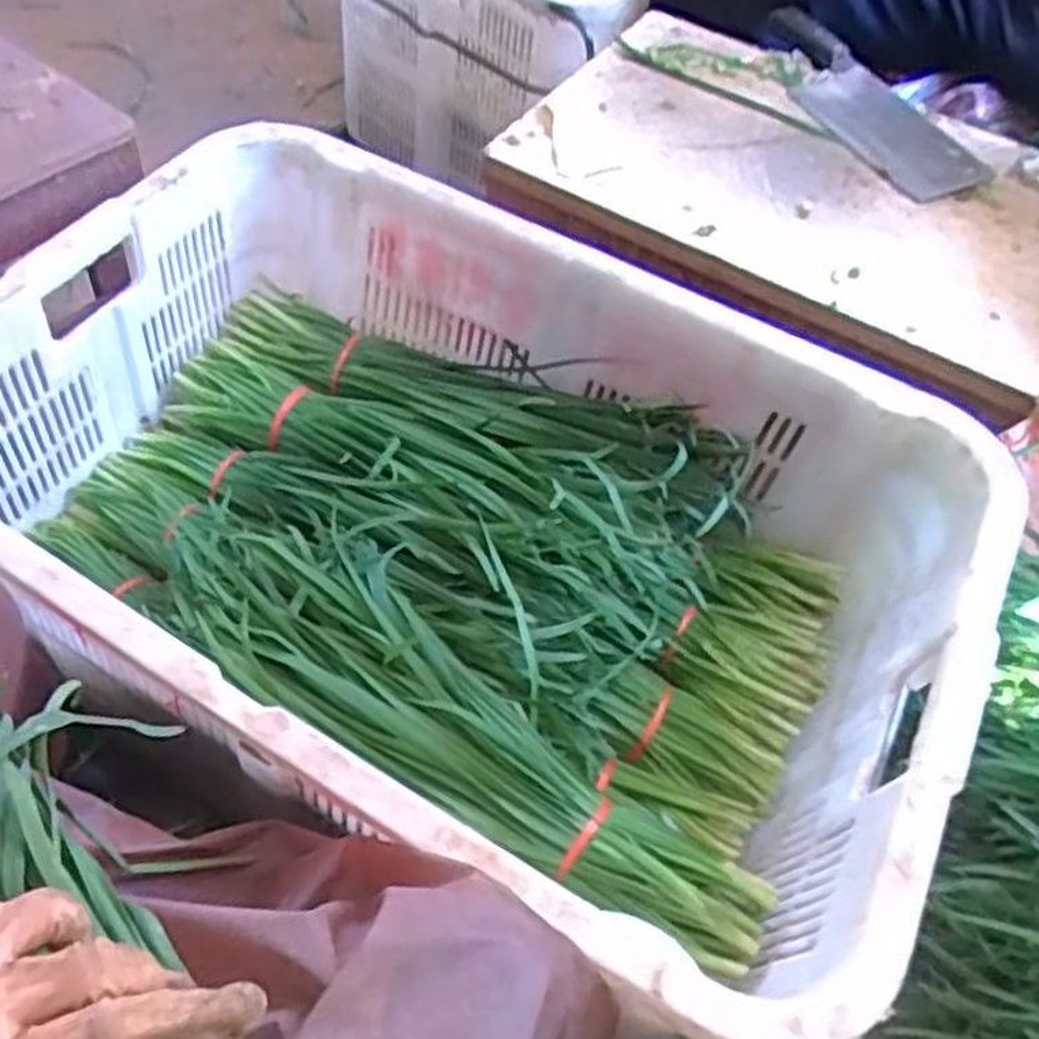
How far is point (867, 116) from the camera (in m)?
0.86
